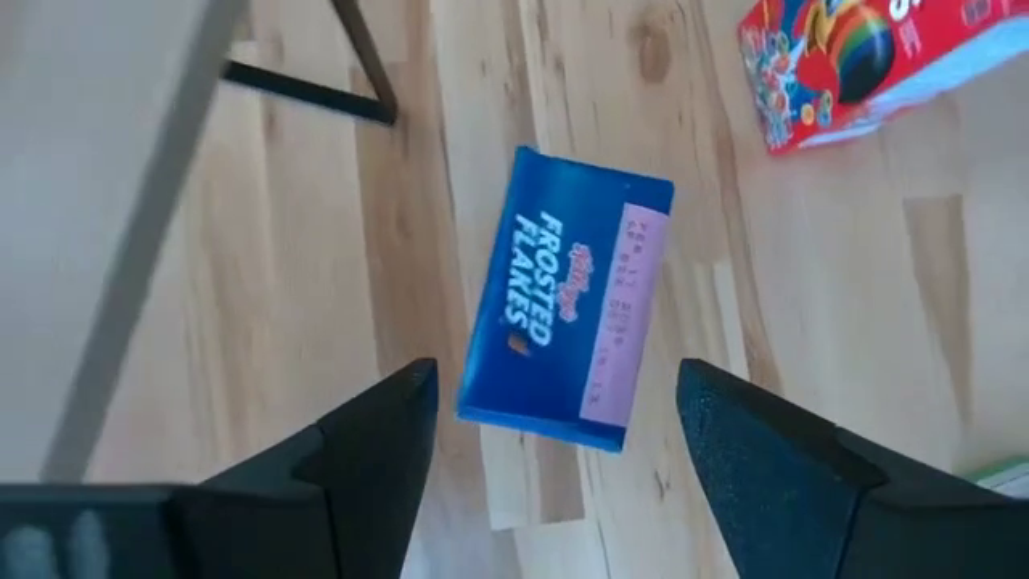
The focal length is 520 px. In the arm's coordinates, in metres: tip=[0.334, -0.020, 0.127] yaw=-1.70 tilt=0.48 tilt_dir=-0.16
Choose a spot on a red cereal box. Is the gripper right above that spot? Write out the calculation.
Red cereal box: at (848, 58)
Spot straight below the gripper: (559, 382)
Error right in the image ≈ 0.117 m
Error up in the image ≈ 0.120 m
Image right, in the arm's axes = (cos(yaw), sin(yaw)) = (cos(-1.70), sin(-1.70)) = (-0.129, -0.992)
Image up, in the arm's axes = (-sin(yaw), cos(yaw)) = (0.992, -0.129)
Move = error right × image right + error up × image up = 0.117 × (-0.129, -0.992) + 0.120 × (0.992, -0.129) = (0.104, -0.132) m
New position = tip + move = (0.334, -0.020) + (0.104, -0.132) = (0.438, -0.152) m
Length of the move = √(0.104² + (-0.132)²) = 0.168 m
Lined up (within 0.02 m)? 0.168 ≥ 0.02, so no
